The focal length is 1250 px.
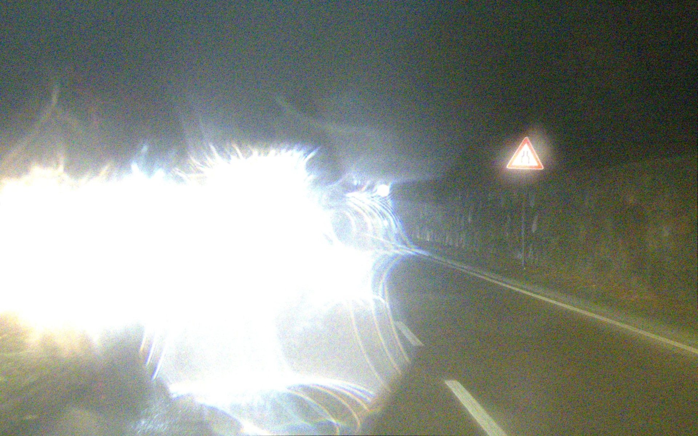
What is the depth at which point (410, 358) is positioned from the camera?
13.1 meters

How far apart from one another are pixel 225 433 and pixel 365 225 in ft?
193

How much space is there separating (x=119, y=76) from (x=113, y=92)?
0.18 m

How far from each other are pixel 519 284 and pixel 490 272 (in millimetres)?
3532

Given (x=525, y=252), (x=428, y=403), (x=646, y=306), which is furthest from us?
(x=525, y=252)

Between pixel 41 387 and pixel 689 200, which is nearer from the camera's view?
pixel 41 387

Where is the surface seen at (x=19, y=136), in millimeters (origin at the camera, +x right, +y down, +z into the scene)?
(-2707, -636, 10309)

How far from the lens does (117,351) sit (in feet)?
42.3

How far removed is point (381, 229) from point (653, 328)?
5117 cm

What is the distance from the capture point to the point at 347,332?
1539cm

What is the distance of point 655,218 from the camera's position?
20.8 metres

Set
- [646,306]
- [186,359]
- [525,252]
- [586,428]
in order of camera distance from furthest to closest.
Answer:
1. [525,252]
2. [646,306]
3. [186,359]
4. [586,428]

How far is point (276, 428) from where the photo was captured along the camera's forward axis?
8.80 meters

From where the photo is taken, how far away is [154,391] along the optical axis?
34.1 ft

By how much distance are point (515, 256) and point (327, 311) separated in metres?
10.7

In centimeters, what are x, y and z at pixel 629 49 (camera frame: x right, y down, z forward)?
(767, -444, 3385)

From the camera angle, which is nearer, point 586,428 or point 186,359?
point 586,428

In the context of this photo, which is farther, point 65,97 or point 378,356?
point 378,356

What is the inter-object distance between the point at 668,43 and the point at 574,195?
5583 millimetres

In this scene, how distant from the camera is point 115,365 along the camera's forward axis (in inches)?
470

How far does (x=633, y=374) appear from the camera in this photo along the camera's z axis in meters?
11.6

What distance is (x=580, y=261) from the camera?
25054mm

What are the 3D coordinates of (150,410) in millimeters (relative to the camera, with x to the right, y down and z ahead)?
(-1522, 1521, 9675)
